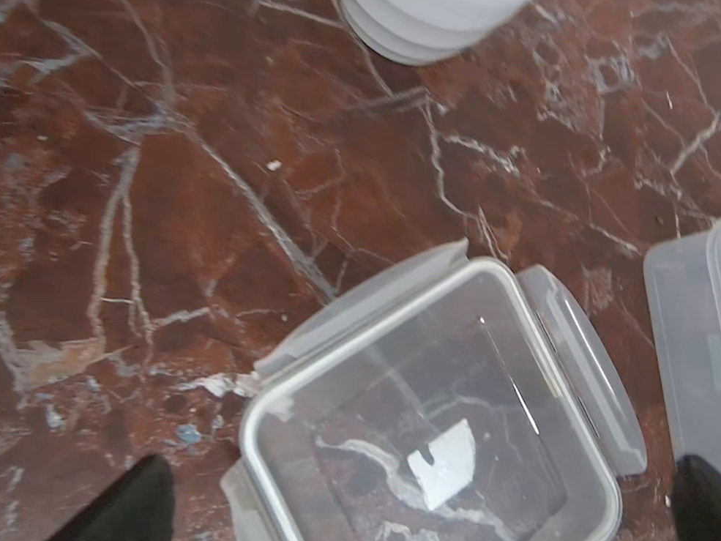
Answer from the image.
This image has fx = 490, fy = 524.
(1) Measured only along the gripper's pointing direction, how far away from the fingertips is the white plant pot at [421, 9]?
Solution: 189 millimetres.
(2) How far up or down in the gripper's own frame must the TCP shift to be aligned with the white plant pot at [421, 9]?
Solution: Up 60 millimetres.
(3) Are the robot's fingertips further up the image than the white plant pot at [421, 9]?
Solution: No.
